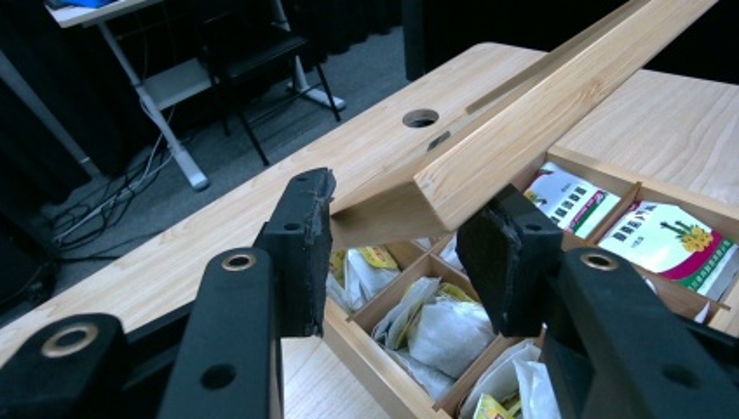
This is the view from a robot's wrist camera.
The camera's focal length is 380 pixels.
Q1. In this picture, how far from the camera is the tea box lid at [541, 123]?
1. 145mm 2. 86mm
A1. 2.

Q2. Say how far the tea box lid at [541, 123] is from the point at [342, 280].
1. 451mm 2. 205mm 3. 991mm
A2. 2.

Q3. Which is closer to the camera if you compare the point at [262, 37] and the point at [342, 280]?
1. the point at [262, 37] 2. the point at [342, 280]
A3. 2.

